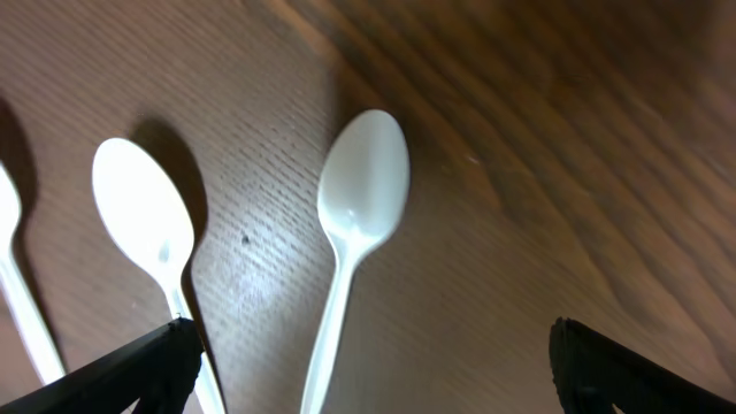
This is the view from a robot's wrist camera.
How far must the end effector move forward until its tips are level with the white spoon near [41, 351]? Tell me briefly. 6.7 centimeters in the pointing direction.
What is the lateral distance, with direction, from the gripper tips to the white spoon near [41, 351]? Tell me briefly. 16.8 centimeters to the left, roughly.
